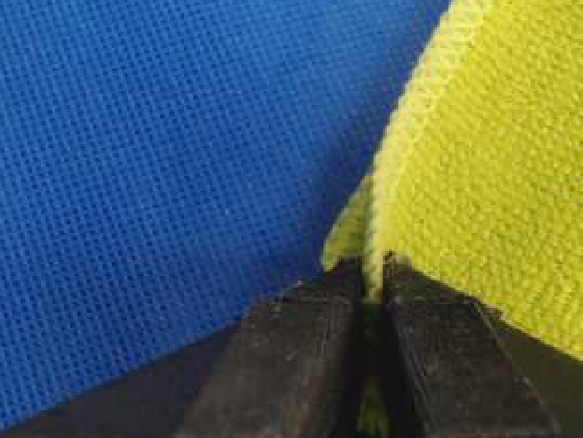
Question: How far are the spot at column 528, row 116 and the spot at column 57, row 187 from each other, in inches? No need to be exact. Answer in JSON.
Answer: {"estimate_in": 3}

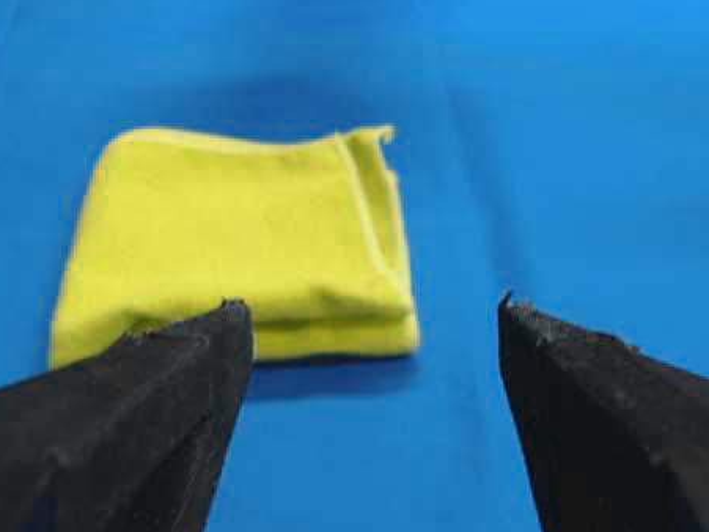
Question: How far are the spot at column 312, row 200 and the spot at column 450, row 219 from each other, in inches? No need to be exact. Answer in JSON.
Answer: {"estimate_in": 3}

